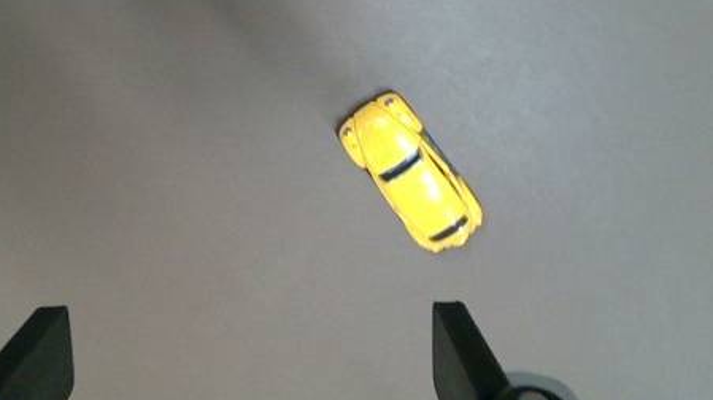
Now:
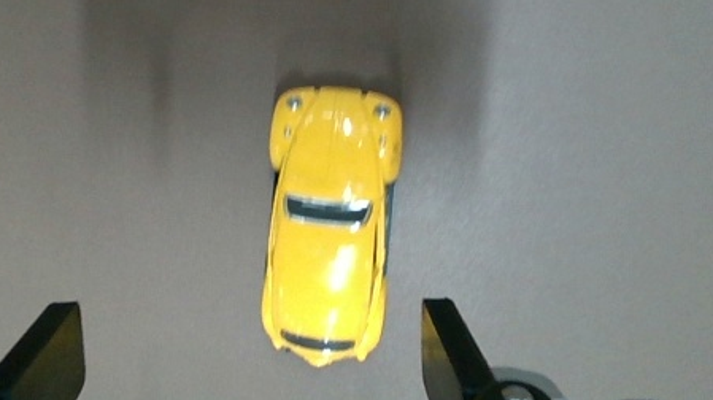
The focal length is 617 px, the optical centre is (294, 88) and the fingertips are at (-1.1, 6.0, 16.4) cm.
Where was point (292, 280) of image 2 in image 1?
[413, 209]
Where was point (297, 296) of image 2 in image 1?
[422, 214]
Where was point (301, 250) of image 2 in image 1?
[405, 193]
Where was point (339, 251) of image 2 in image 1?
[422, 179]
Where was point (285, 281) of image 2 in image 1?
[411, 213]
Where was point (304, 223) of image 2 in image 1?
[396, 180]
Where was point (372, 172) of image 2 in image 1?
[406, 132]
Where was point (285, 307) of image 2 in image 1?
[421, 224]
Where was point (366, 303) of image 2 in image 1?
[456, 194]
